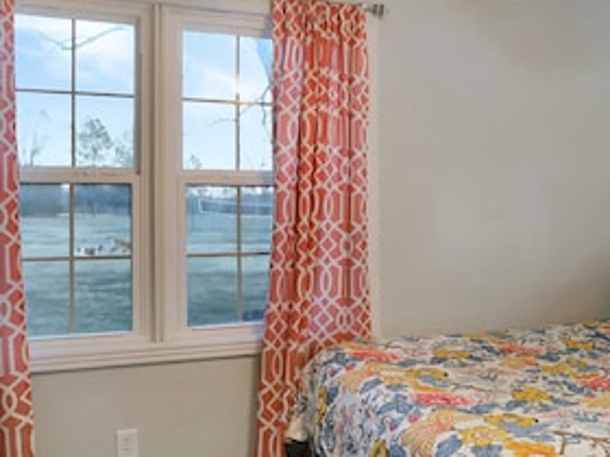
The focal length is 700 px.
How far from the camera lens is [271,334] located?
2883 millimetres

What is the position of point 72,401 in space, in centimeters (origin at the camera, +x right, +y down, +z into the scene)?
(-80, 61, 283)

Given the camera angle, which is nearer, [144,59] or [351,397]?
[351,397]

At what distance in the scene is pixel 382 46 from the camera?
3.02 metres

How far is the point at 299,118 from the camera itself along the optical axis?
9.48 feet

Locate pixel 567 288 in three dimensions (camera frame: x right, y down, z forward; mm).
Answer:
(1311, 307, 3382)

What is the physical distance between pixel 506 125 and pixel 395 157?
611mm

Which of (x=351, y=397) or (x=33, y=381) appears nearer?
(x=351, y=397)

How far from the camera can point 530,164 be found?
129 inches

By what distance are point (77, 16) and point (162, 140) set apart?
56cm

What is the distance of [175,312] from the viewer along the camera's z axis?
115 inches

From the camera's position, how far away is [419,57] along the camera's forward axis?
3.07 meters

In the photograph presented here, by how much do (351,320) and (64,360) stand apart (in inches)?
41.4

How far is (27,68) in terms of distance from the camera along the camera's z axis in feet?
9.26

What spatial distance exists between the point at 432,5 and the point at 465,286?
51.2 inches

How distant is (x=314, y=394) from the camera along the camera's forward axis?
2.78 meters

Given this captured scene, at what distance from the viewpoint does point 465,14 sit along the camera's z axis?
3120 millimetres

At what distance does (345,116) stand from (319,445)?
127cm

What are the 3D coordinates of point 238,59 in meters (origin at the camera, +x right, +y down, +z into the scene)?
(-0.26, -0.71, 2.99)

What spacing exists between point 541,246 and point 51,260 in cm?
211

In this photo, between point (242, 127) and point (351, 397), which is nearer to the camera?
point (351, 397)
